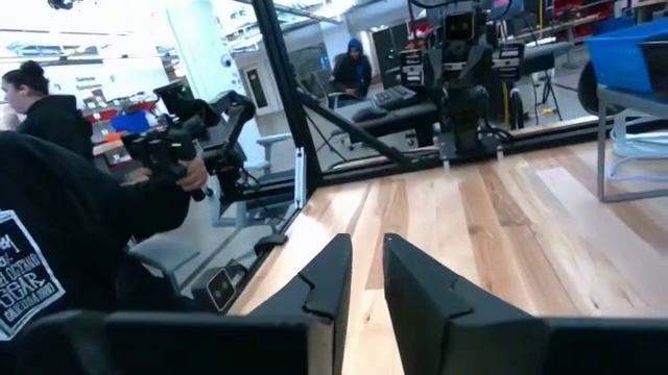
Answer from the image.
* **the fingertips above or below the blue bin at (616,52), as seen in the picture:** below
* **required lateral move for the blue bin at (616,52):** right
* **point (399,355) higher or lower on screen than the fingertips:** lower
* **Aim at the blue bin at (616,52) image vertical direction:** up
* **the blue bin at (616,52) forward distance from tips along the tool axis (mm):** 290
